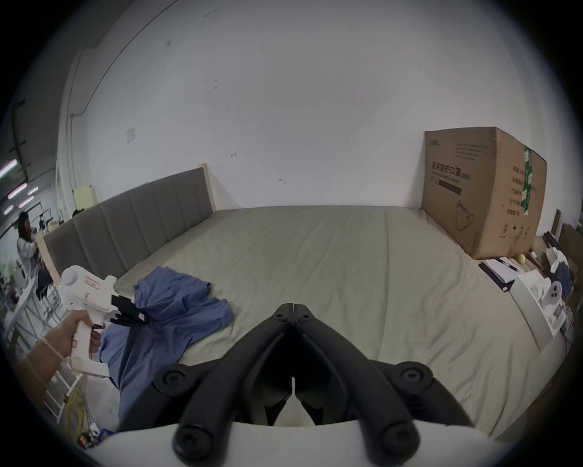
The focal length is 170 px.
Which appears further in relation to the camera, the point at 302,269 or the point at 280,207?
the point at 280,207

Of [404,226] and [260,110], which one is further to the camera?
[260,110]

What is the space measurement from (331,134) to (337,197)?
0.388 m

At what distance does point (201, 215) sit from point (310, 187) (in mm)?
771

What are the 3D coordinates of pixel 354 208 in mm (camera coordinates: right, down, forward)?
(364, -146, 954)

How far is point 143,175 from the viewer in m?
1.327

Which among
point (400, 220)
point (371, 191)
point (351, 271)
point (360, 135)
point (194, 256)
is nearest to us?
point (351, 271)

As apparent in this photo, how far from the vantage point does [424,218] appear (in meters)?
0.760

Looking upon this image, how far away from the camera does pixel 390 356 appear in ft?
0.770

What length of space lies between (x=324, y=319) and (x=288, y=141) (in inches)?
38.28

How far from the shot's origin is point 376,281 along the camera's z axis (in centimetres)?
42.2

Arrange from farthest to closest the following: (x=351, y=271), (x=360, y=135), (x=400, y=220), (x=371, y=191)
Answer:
(x=371, y=191), (x=360, y=135), (x=400, y=220), (x=351, y=271)

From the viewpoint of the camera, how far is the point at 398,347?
0.806ft

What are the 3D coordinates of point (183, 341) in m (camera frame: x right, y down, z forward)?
(-0.244, 0.243, 0.293)

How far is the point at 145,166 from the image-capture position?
1.272 m

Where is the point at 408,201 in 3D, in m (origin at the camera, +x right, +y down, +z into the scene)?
(0.751, -0.210, 0.933)

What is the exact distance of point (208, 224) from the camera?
3.241 ft

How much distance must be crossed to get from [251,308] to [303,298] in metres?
0.129

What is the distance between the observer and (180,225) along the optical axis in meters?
0.923

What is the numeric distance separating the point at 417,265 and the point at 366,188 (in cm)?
65.0

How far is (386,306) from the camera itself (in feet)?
1.125

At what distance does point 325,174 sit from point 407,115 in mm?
651

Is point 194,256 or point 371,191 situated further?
point 371,191
